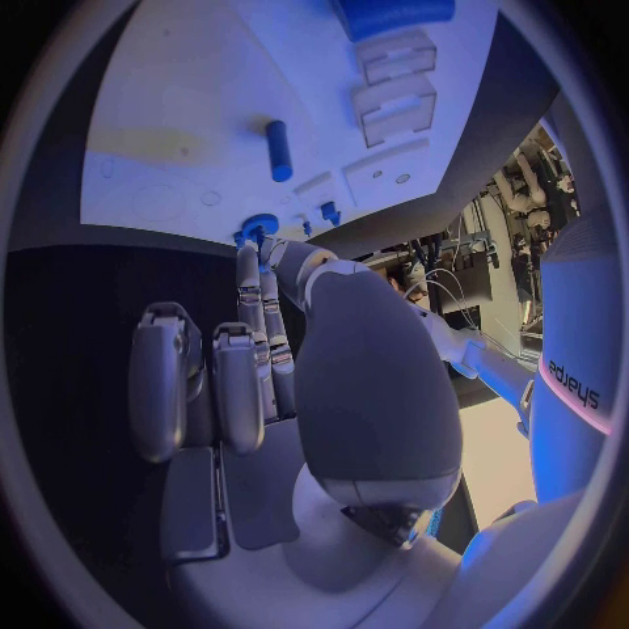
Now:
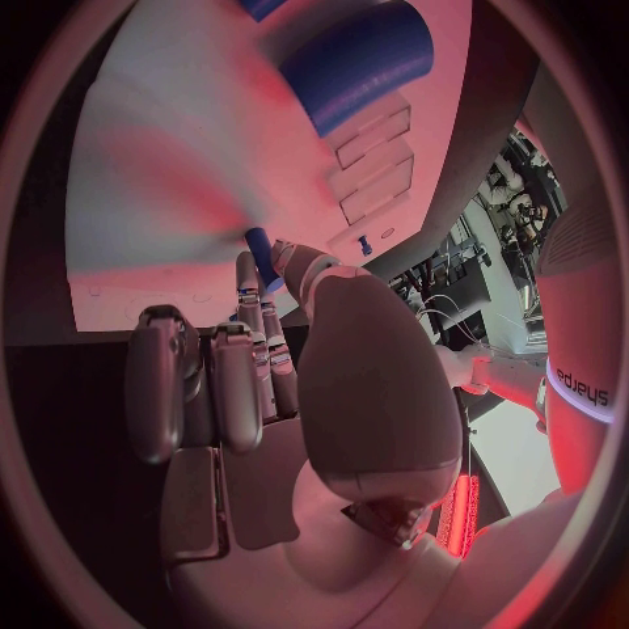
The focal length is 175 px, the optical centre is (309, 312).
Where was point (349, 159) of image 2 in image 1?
[375, 77]
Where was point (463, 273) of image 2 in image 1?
[469, 263]
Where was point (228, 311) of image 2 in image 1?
[235, 220]
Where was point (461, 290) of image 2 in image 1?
[465, 280]
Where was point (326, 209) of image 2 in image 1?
[347, 127]
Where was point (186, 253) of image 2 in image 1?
[206, 136]
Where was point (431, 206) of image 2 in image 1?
[449, 169]
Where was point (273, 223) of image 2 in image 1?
[295, 125]
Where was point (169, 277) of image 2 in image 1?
[184, 160]
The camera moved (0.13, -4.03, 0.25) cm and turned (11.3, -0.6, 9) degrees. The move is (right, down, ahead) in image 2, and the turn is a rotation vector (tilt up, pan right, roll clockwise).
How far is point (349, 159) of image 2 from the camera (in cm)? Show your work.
In image 1: (375, 77)
Lens distortion: too large to triangulate
Depth by eye ≈ 9.5 cm
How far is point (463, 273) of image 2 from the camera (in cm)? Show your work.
In image 1: (469, 263)
Lens distortion: too large to triangulate
Depth by eye ≈ 109.1 cm
